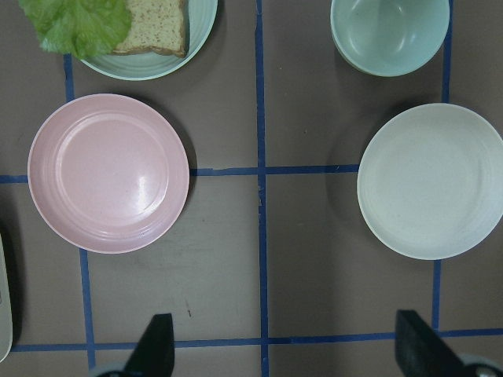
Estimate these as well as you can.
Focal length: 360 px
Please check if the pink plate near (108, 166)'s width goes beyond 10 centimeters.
Yes
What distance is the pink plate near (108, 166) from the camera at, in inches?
Estimated at 18.7 inches.
